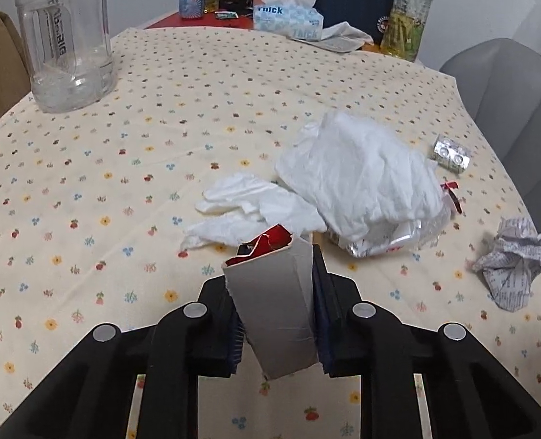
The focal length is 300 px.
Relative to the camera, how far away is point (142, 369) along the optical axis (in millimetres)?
69

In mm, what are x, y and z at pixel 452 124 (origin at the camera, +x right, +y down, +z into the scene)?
(266, -131, 365)

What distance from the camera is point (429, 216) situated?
13.0 centimetres

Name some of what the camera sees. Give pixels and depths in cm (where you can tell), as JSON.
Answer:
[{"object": "crumpled printed paper", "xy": [517, 262], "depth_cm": 16.7}, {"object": "small foil blister pack", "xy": [450, 154], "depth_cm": 27.3}, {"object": "crumpled white tissue", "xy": [247, 208], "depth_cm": 18.4}, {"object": "blue tissue box", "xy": [287, 17], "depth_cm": 48.6}, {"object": "crushed clear plastic bottle", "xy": [394, 232]}, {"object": "white crumpled bag", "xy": [355, 173], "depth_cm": 15.2}]

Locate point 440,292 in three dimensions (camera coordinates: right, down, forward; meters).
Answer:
(0.121, 0.057, 0.189)

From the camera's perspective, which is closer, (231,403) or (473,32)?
(231,403)

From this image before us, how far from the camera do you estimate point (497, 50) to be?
19.08 inches

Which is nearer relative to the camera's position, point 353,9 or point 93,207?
point 93,207

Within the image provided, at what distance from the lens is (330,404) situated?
0.455 feet

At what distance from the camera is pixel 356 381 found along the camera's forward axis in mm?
148

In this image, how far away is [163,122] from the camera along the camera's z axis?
11.14 inches

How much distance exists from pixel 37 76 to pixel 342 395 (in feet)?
1.391

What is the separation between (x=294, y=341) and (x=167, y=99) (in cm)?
31.3

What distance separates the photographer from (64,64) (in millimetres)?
255

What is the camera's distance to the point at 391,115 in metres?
0.351

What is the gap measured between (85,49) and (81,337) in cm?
30.9

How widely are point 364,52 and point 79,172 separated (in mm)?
528

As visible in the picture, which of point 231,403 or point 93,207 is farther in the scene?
point 93,207
